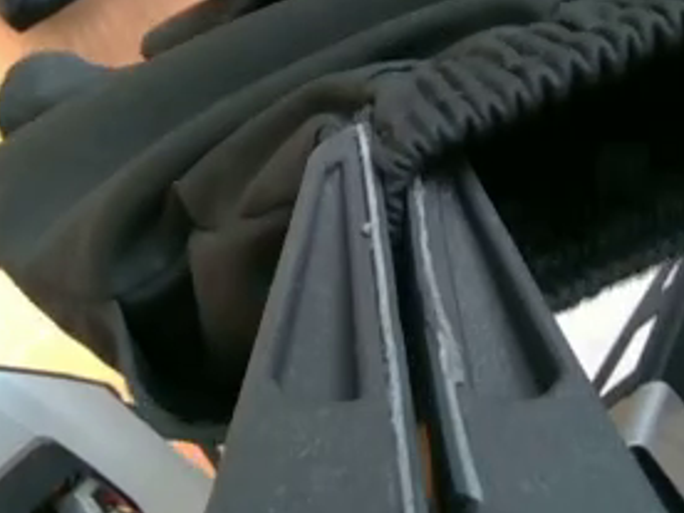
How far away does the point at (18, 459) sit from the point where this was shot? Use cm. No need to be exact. 83
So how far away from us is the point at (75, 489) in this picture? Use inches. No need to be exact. 34
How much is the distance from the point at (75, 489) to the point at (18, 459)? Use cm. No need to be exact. 7
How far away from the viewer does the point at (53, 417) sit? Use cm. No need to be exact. 87
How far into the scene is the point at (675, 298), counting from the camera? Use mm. 525
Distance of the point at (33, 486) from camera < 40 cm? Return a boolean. false
